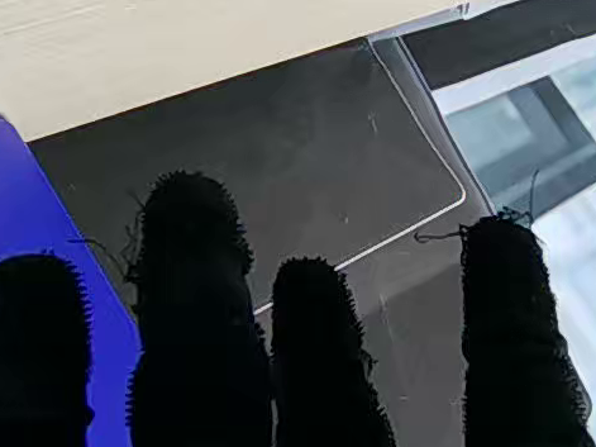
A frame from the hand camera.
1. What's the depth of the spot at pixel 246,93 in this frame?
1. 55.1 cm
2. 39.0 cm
1
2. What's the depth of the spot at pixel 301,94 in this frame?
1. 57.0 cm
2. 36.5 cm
1
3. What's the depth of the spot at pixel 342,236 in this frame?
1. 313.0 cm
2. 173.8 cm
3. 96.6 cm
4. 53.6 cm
4
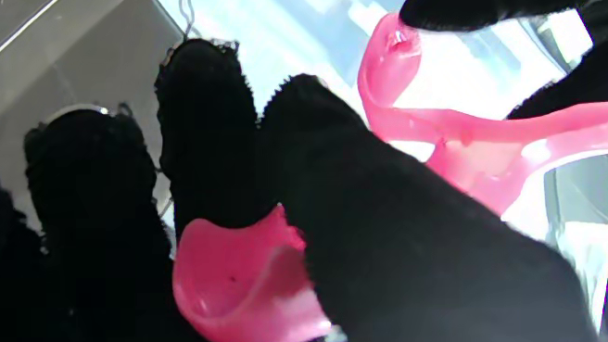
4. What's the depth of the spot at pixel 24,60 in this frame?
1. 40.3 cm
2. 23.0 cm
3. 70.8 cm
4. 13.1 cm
1
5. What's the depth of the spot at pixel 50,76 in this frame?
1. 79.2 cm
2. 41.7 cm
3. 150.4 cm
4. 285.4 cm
2
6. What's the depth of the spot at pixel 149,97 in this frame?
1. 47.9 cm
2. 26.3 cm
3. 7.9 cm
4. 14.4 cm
1
